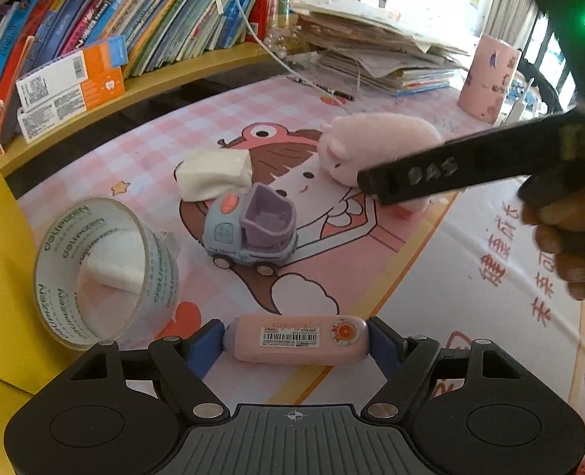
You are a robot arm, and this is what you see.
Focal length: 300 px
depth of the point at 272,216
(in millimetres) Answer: Maybe 189 millimetres.
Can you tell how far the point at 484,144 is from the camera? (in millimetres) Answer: The point at 484,144 sits about 92 millimetres away.
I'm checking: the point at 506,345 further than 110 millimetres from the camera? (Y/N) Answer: Y.
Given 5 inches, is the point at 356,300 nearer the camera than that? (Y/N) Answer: N.
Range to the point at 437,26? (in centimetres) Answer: Looks like 124.1 centimetres.
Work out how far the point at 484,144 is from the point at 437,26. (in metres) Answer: Looks like 1.812 metres.
